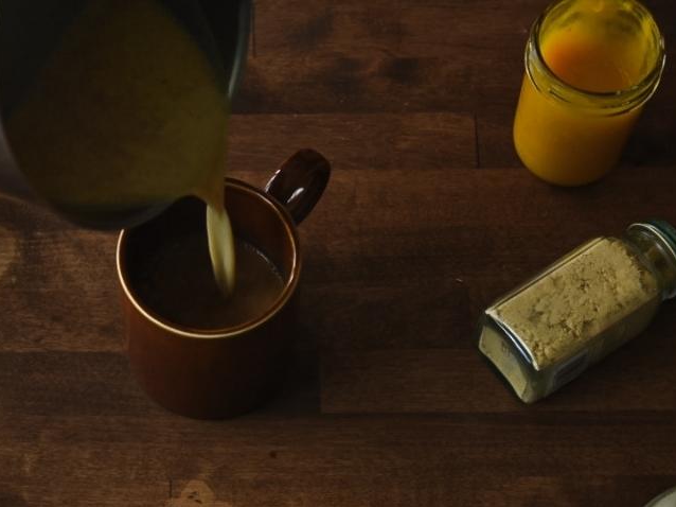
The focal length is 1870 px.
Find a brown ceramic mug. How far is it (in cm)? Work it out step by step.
Location: (224, 350)
Opposite edges: (172, 411), (302, 150)
Span in pixels = √((302 - 172)² + (411 - 150)²) = 292 px
Real span ≈ 13.2 cm
Distance = focal length × real span / span in pixels = 1870 × 13.2 / 292 = 84.5 cm
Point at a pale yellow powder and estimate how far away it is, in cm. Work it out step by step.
Location: (579, 300)
Opposite edges: (518, 334), (643, 265)
Span in pixels = √((643 - 518)² + (334 - 265)²) = 143 px
Real span ≈ 6.7 cm
Distance = focal length × real span / span in pixels = 1870 × 6.7 / 143 = 87.6 cm
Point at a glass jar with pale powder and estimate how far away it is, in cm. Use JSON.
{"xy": [584, 308], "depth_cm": 87.2}
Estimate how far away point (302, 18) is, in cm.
98.2
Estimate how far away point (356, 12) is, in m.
0.984
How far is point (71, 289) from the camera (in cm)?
92.8
